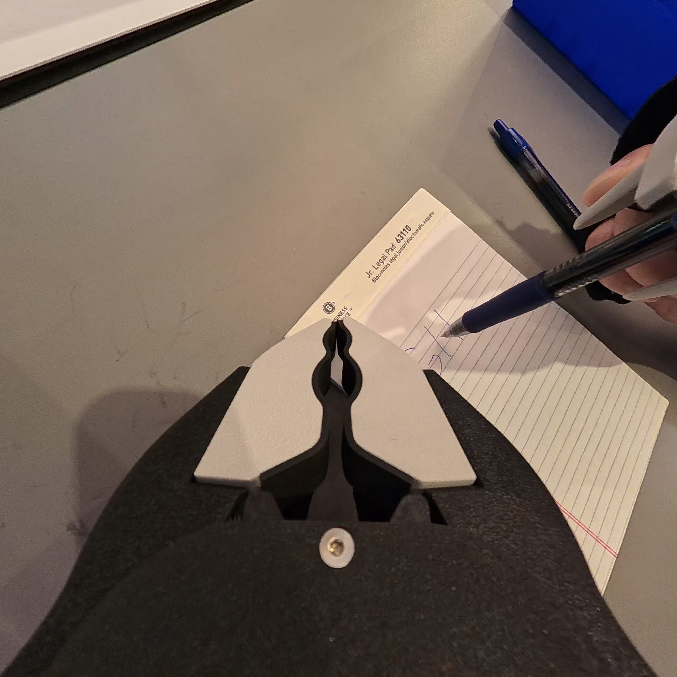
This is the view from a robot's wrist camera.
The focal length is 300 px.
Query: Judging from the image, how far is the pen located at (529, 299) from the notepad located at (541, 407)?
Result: Approximately 92 mm.
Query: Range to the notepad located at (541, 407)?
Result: Approximately 167 mm.
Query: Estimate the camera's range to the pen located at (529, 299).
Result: Approximately 108 mm.
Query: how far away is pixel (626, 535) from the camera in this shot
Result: Approximately 159 mm.
